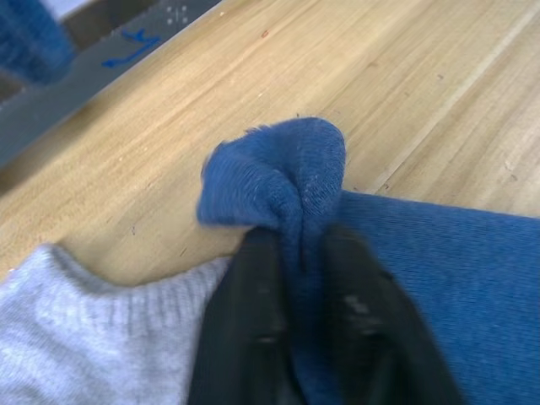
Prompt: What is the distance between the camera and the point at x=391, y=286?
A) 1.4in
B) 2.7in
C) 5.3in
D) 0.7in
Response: B

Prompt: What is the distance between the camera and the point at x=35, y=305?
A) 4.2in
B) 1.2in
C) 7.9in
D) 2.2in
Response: A

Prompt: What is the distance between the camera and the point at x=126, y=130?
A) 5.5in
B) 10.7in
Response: A

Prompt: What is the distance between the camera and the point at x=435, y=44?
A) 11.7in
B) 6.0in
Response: B

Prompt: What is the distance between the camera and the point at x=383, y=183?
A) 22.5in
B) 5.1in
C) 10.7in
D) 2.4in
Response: B

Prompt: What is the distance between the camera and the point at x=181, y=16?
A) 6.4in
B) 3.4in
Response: A

